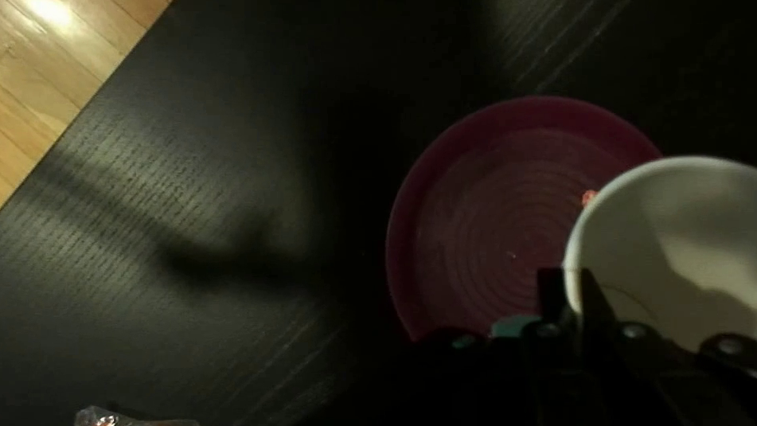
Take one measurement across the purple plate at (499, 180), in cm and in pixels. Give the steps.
Real span: about 17.3 cm
Edges: (404, 326), (584, 101)
Span in the image = sqrt((584 - 404)^2 + (326 - 101)^2) = 288 px
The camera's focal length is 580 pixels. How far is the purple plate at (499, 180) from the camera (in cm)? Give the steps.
Distance = focal length * real span / span in the image = 580 * 17.3 / 288 = 34.8 cm
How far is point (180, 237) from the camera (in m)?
0.362
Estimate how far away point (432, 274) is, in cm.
36.5
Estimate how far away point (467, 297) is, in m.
0.367
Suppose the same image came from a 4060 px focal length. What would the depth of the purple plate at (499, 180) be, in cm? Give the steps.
Distance = focal length * real span / span in the image = 4060 * 17.3 / 288 = 243.9 cm
